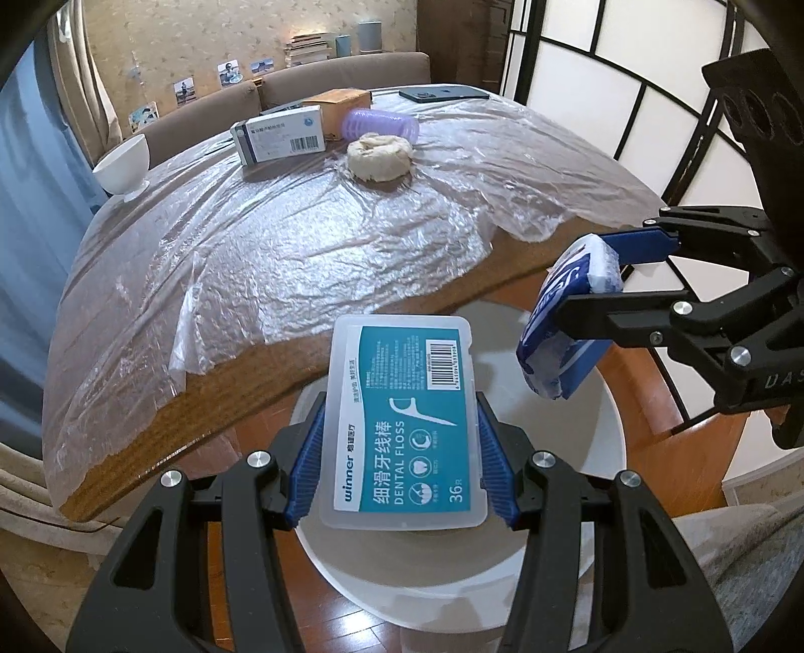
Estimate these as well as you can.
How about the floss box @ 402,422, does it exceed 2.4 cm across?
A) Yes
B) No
A

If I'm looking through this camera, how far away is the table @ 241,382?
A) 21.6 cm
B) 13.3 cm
B

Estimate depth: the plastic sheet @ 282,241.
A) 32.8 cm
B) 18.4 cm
B

